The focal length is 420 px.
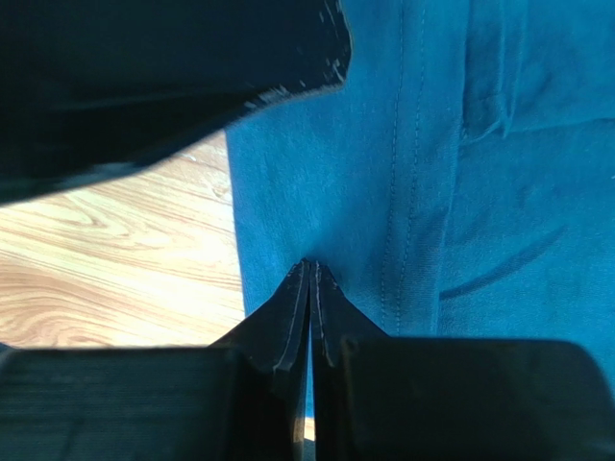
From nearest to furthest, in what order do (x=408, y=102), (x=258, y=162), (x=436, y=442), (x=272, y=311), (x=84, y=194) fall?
1. (x=436, y=442)
2. (x=272, y=311)
3. (x=408, y=102)
4. (x=258, y=162)
5. (x=84, y=194)

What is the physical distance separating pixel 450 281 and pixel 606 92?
74 mm

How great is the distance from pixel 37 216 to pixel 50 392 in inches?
7.15

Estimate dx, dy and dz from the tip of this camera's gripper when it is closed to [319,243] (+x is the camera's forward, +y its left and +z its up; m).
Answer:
(0.003, -0.004, 0.012)

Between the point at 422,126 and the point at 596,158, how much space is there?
54mm

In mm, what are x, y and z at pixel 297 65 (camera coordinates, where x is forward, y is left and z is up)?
(81, 2, 33)

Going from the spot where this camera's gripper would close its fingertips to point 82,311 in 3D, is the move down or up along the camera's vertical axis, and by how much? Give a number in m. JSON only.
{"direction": "down", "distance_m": 0.022}

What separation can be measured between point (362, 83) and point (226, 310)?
108mm

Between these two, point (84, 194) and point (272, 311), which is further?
point (84, 194)

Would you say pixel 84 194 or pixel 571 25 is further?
pixel 84 194

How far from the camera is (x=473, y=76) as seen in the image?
125 millimetres

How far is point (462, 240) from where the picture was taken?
141mm

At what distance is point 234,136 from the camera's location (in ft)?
0.494

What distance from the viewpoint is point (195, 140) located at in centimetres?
6.1

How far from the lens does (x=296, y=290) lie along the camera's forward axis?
116mm

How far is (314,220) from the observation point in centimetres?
15.1

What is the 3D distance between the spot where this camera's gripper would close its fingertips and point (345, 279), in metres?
0.015

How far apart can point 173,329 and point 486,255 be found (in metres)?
0.136

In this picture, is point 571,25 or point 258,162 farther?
point 258,162

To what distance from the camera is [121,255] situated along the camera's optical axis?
0.181 m

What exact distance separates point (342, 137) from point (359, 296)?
0.058 meters

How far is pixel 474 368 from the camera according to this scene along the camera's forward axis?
33 mm

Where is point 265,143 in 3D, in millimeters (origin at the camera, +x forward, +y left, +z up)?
(148, 15, 31)

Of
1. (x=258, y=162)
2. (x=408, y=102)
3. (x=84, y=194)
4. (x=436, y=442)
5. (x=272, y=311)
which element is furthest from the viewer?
(x=84, y=194)

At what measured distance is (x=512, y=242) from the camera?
138 millimetres

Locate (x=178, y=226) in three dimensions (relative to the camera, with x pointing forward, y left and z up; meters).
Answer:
(0.171, 0.053, 0.002)

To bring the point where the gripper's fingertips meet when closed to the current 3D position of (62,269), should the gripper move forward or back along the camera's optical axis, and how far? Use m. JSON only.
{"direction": "forward", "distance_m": 0.040}
